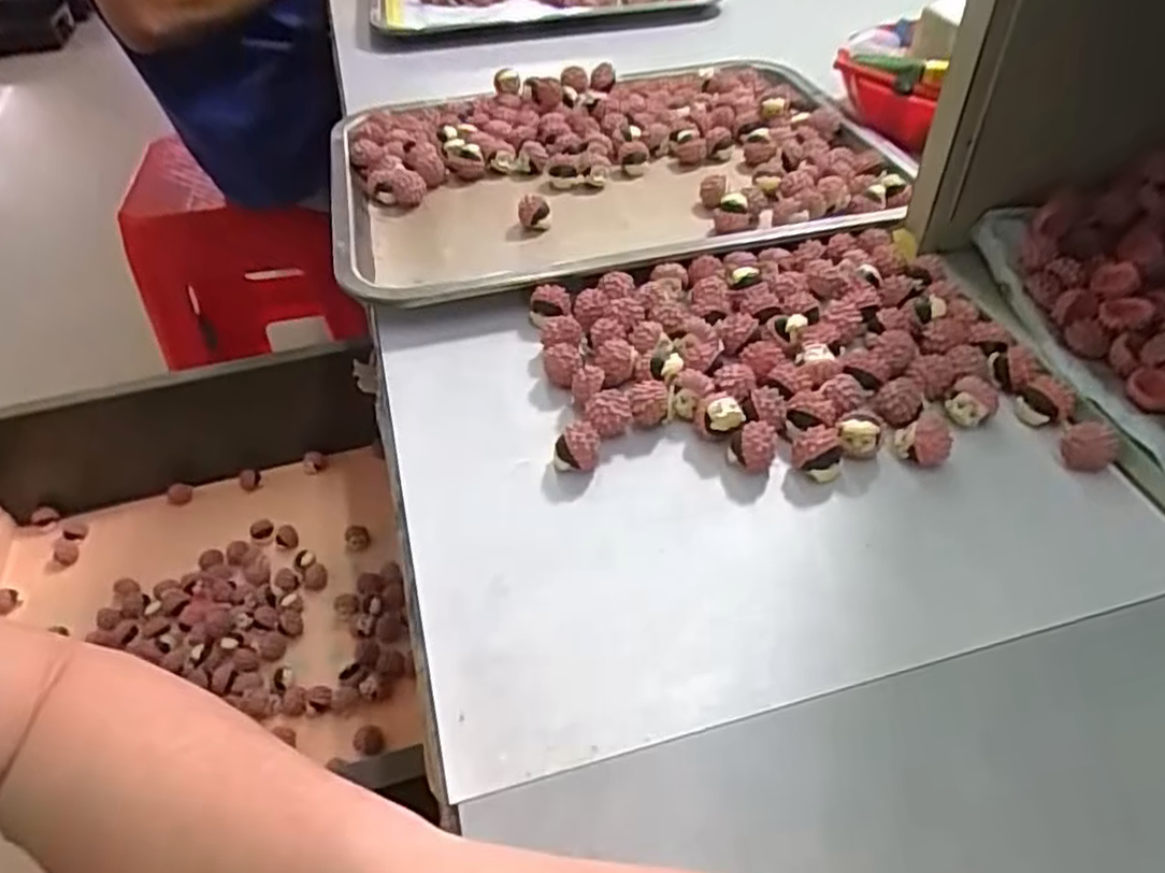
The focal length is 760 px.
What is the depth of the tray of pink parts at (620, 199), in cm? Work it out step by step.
Endpoints: (333, 265), (899, 165)
Actual span ≈ 38.3 cm
Apparent span = sqrt((899 - 333)^2 + (265 - 165)^2) = 575 px
Distance = focal length * actual span / apparent span = 760 * 38.3 / 575 = 50.6 cm
